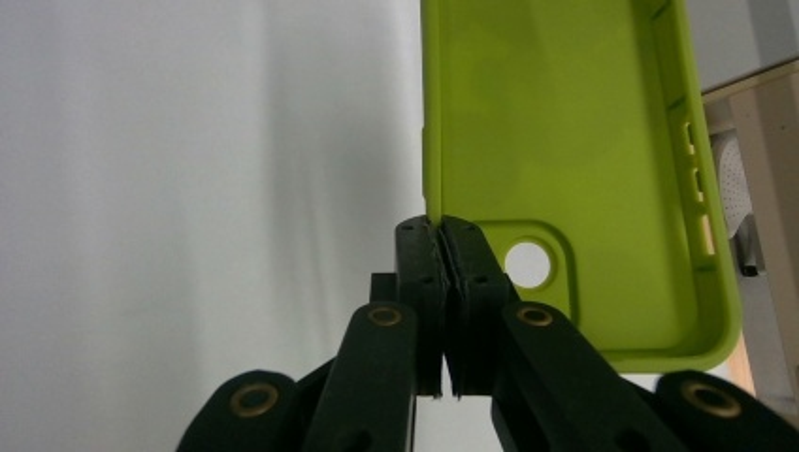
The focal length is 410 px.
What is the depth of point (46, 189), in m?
0.137
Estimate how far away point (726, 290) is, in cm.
8.8
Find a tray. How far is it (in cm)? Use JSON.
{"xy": [570, 159], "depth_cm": 10.1}
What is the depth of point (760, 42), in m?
1.094
